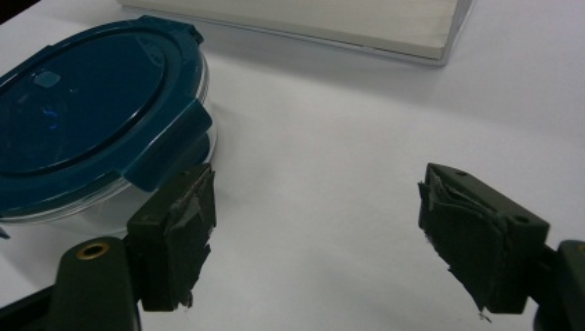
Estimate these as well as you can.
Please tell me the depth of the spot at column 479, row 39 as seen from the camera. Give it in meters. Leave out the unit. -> 0.234
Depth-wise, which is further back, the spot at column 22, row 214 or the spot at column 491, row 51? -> spot at column 491, row 51
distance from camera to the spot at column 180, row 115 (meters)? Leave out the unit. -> 0.145
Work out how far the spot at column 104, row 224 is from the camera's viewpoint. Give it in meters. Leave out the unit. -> 0.187
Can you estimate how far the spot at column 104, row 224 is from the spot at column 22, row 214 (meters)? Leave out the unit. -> 0.055
